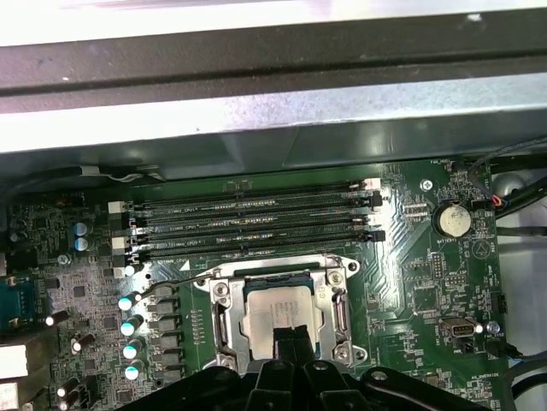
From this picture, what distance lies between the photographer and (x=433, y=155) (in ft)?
0.657

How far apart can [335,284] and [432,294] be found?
0.064m

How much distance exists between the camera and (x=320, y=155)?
17.0 cm

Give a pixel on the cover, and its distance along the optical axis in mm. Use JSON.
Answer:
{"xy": [220, 314], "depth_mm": 206}

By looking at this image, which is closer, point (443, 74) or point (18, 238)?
point (443, 74)

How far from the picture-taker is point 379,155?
190 mm

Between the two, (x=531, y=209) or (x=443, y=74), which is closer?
(x=443, y=74)

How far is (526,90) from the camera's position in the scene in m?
0.063

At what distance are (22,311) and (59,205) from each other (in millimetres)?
65

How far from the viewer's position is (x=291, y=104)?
6.2cm

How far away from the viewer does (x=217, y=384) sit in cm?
9.9

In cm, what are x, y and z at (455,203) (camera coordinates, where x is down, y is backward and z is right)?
(-0.4, -21.3, 11.6)

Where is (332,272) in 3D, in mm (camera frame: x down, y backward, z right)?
(38, -206, 37)

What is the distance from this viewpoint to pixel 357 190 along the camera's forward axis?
205 mm

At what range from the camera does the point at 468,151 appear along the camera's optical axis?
0.651 feet

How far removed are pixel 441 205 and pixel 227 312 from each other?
149 mm

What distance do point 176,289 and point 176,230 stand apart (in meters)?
0.036

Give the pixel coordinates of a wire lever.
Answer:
(170, 284)

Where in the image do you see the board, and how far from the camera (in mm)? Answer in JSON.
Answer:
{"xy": [410, 291], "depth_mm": 213}

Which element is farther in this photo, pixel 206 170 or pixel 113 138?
pixel 206 170
